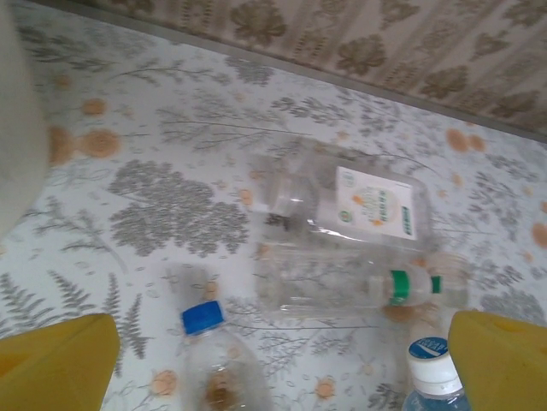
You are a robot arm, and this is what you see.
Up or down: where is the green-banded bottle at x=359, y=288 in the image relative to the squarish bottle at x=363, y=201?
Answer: down
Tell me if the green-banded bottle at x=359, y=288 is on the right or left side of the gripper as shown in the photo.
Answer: right
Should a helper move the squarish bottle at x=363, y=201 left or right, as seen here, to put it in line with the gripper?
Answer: left
